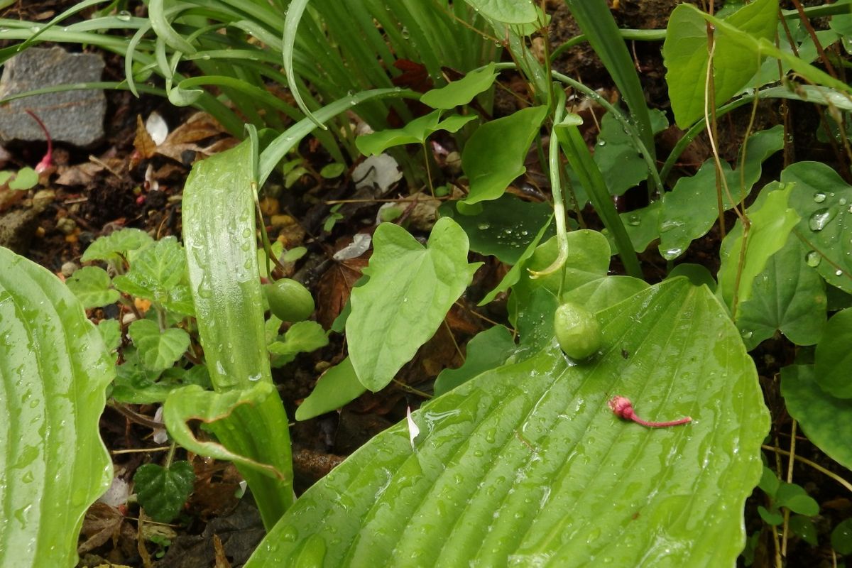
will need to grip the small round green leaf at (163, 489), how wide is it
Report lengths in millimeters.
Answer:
19 mm
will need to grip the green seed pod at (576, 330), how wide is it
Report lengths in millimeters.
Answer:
11 mm
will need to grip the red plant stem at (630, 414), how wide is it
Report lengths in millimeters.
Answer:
5 mm
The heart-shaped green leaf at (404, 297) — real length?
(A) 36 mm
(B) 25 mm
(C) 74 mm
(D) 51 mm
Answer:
(D)
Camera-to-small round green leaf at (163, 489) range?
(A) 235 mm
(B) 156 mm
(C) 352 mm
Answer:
(C)
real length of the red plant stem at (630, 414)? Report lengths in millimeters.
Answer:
22 mm
